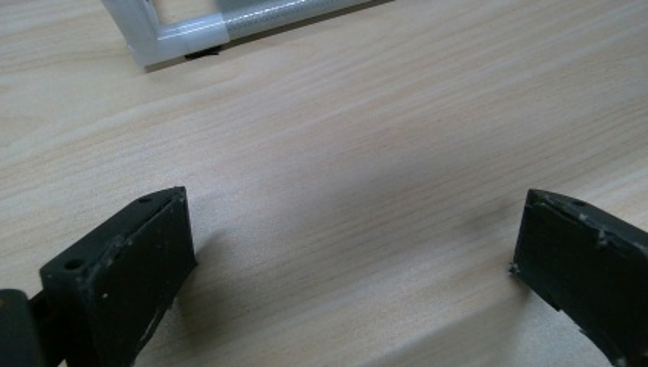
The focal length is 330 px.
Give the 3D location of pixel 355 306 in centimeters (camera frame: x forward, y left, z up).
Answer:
(9.2, -0.9, -3.5)

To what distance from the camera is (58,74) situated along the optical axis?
12.9cm

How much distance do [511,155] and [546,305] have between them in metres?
0.049

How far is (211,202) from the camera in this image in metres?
0.106

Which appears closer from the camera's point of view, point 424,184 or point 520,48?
point 424,184

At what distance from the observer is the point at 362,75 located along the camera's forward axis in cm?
13.0

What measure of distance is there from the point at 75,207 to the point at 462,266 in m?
0.121

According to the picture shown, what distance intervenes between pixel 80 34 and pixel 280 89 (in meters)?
0.092

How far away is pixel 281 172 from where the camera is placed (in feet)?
0.363

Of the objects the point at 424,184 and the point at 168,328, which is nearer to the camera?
the point at 168,328

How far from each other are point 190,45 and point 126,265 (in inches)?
3.72

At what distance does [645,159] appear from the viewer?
0.115 m

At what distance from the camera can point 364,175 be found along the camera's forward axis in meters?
0.111

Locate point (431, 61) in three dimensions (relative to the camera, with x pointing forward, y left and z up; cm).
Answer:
(13.4, -4.4, 4.9)

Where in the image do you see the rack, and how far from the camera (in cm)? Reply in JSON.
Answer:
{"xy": [179, 38], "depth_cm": 12.3}

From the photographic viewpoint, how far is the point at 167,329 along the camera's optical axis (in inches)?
3.51

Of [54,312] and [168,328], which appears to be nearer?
[54,312]

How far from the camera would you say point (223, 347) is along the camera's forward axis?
0.087 metres
